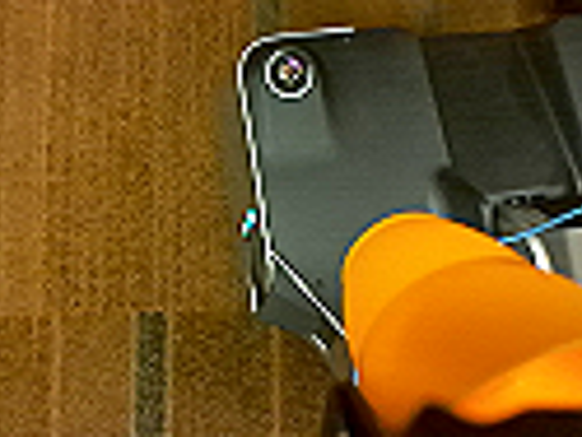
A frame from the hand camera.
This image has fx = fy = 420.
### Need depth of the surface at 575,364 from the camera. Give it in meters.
0.118 m

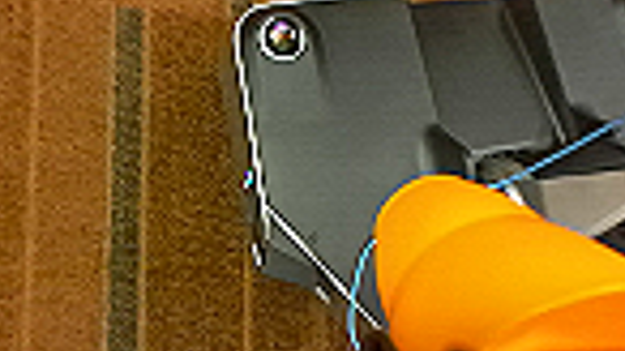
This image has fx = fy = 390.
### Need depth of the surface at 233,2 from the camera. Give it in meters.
0.710 m

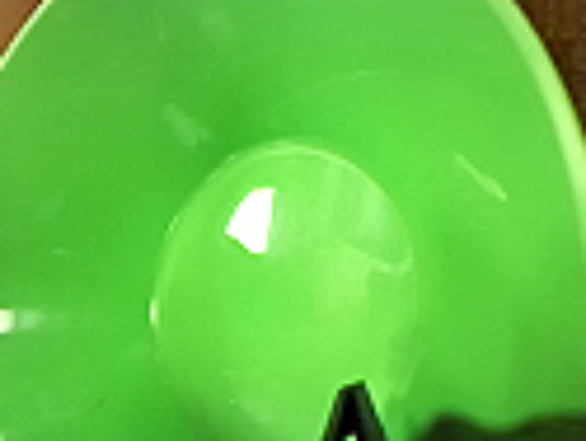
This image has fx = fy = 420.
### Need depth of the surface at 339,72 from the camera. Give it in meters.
0.146 m

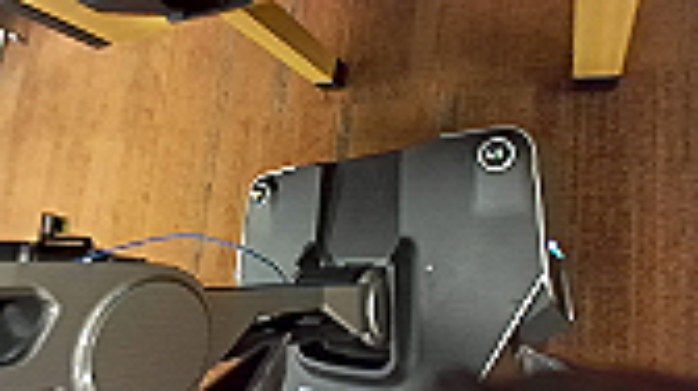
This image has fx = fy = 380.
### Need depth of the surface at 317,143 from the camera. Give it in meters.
1.157 m

